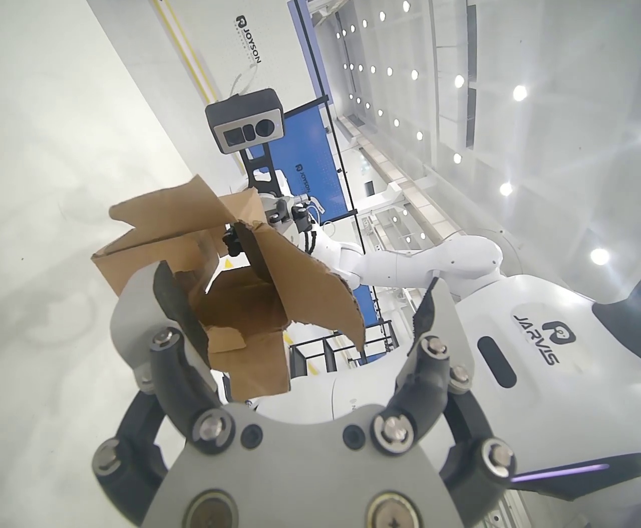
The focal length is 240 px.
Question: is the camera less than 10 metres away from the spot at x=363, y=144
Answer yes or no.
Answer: yes

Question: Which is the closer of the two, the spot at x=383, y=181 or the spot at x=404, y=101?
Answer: the spot at x=404, y=101

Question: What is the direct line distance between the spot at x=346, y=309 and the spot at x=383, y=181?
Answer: ~6.81 metres

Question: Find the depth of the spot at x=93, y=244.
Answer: ~0.29 metres

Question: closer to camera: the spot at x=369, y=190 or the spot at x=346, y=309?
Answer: the spot at x=346, y=309

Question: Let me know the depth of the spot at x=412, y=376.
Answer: ~0.07 metres

